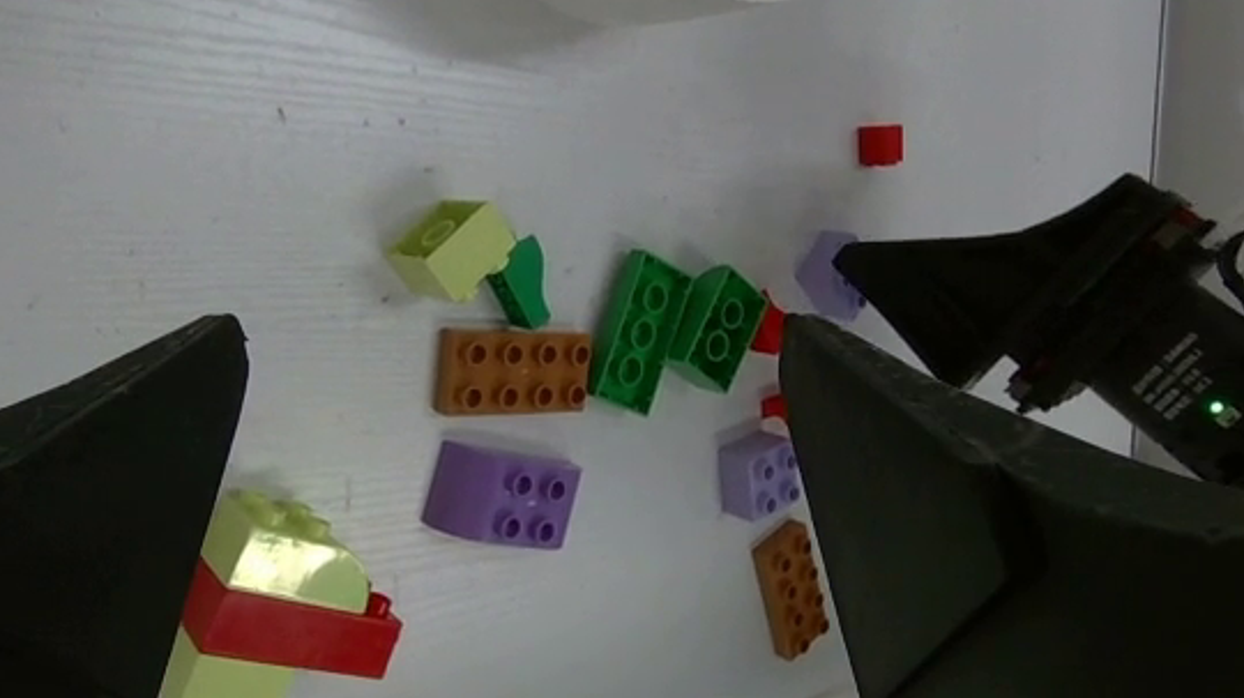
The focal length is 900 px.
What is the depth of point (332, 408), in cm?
31.1
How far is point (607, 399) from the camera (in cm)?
36.5
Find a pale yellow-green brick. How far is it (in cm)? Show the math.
Pixel: (459, 245)
Edges: (412, 291), (498, 210)
Size in the image = √((498 - 412)² + (291 - 210)²) = 118 px
True size ≈ 4.1 cm
Depth = focal length × true size / size in the image = 900 × 4.1 / 118 = 31.3 cm
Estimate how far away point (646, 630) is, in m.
0.40
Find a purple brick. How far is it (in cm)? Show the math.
Pixel: (501, 498)
Edges: (432, 484), (571, 510)
Size in the image = √((571 - 432)² + (510 - 484)²) = 141 px
True size ≈ 5.6 cm
Depth = focal length × true size / size in the image = 900 × 5.6 / 141 = 35.7 cm
